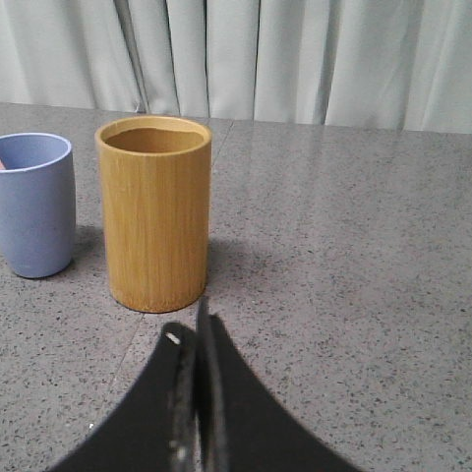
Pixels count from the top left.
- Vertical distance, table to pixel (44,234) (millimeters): 47
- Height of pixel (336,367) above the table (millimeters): 0
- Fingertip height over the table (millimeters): 160
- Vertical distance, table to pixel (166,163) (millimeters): 124
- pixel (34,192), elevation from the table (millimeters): 86
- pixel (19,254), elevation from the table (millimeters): 29
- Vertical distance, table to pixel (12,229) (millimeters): 54
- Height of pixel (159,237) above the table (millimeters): 69
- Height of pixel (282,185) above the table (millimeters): 0
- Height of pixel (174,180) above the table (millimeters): 111
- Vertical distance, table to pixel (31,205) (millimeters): 76
